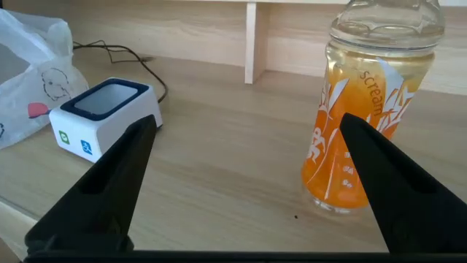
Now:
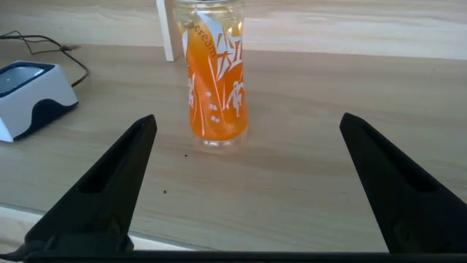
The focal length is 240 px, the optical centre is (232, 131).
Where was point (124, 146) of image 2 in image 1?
on the gripper
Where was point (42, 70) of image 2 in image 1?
[137, 91]
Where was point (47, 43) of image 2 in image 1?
[126, 53]
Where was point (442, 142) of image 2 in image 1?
out of view
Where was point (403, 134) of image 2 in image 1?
out of view
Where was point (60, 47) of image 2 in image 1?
[138, 58]
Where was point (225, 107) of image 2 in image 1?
hidden
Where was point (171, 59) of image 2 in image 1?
[250, 82]
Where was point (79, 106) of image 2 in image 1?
[162, 129]
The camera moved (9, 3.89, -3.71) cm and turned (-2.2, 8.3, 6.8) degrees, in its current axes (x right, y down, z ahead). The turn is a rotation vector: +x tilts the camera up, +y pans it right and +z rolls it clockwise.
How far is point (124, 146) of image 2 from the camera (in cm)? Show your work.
Match in image 1: it moves with the camera, so can't triangulate
Depth: about 9.5 cm
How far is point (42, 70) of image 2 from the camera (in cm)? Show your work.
Match in image 1: (137, 91)
Lens distortion: small
Corrected for the turn = (137, 91) rotated by (2.2, -8.3, -6.8) degrees = (88, 93)
Shift in x = 88 - 42 = 46 px
Pixels from centre = 88 - 232 = -144 px
Depth = (focal length * move right - pixels from centre * move ahead) / shift = (240 * 9 - (-144) * (-3.71)) / 46 = (2160 - 534.24) / 46 = 1625.76 / 46 = 35.3 cm
